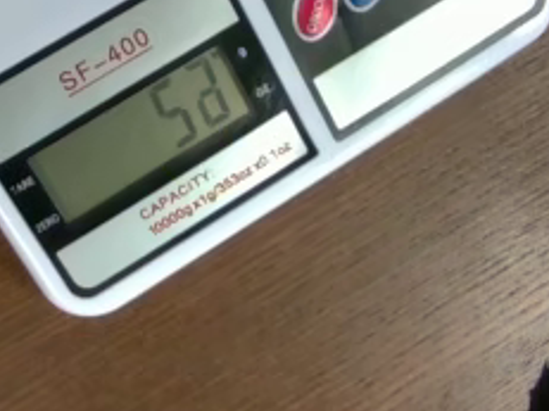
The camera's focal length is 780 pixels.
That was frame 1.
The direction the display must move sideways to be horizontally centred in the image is right.
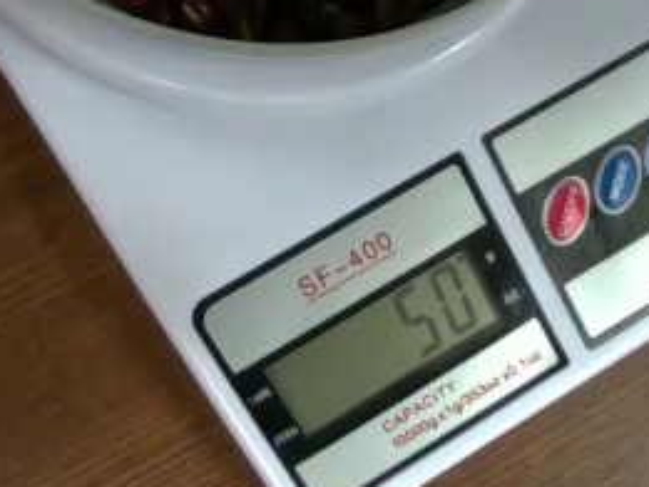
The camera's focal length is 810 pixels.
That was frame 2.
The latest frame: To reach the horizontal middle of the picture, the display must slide left.
